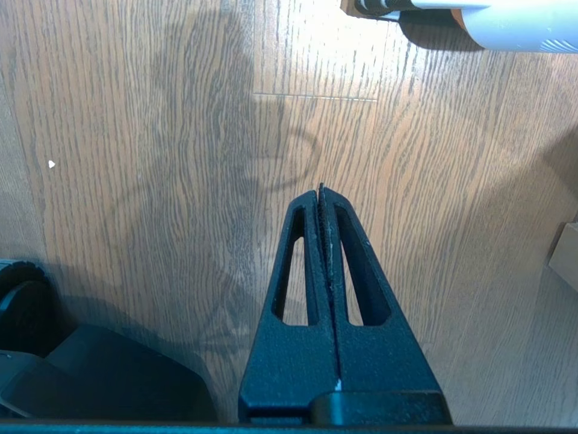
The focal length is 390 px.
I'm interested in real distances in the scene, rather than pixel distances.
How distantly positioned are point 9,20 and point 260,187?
28.9cm

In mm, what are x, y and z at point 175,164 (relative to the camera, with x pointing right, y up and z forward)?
(-124, 58, 421)

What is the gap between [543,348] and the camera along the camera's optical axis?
524mm

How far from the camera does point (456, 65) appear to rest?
14.85 inches

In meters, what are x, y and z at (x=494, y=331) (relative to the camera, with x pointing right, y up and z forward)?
(0.272, -0.152, 0.512)

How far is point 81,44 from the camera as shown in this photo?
37.2cm

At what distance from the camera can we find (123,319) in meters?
0.510

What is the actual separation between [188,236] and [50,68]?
0.222m

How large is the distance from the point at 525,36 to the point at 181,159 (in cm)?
32.3

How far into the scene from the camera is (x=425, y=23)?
0.359m

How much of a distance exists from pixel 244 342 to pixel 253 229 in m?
0.172

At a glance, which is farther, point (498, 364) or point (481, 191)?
point (498, 364)

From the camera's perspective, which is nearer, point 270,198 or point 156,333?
point 270,198

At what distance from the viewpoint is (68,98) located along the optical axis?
393mm

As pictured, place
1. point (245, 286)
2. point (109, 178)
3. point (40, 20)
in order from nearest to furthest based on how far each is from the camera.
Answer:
point (40, 20) → point (109, 178) → point (245, 286)

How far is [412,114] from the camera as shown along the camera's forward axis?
397 mm

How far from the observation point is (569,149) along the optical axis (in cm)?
41.0

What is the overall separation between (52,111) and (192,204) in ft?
0.562

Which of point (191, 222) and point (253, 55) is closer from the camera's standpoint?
point (253, 55)

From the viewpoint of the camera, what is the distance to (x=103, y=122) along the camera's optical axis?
403 millimetres

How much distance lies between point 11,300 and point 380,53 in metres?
0.455

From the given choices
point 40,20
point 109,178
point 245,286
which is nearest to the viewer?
point 40,20

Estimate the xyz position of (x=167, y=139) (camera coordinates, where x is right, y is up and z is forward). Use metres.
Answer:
(-0.129, 0.083, 0.410)
